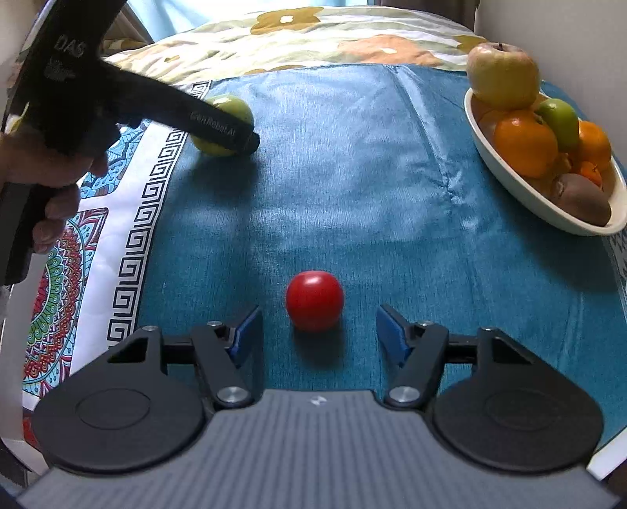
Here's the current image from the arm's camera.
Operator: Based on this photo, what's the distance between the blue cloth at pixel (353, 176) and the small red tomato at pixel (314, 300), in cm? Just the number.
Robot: 11.2
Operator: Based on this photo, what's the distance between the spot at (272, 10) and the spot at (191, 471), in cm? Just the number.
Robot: 138.3
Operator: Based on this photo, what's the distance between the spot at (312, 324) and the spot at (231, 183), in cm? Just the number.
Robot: 13.5
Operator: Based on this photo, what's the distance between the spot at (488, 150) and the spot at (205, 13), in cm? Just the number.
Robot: 162.2
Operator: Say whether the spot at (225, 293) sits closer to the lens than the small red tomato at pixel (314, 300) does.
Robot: No
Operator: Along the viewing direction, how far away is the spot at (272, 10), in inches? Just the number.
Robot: 37.5
